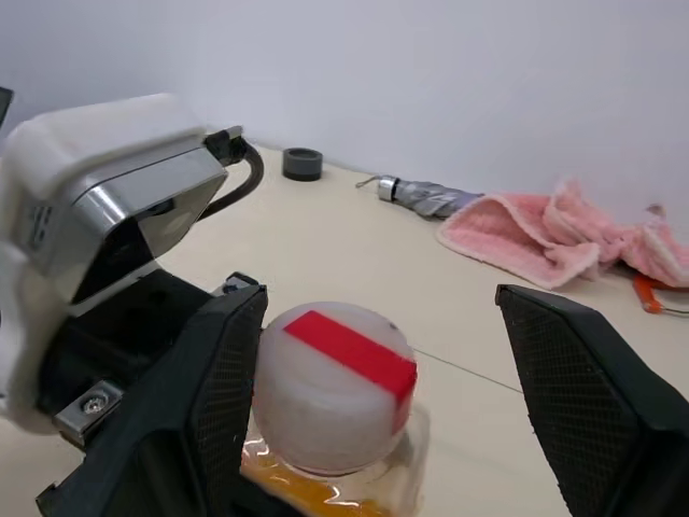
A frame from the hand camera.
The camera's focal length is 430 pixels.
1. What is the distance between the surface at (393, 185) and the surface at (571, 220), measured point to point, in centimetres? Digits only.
24.2
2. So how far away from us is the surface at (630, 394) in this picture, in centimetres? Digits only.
6.0
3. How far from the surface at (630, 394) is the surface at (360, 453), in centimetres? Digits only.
5.8
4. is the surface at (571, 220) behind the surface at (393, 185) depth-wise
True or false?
False.
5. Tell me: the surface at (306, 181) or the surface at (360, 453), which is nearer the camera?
surface at (360, 453)
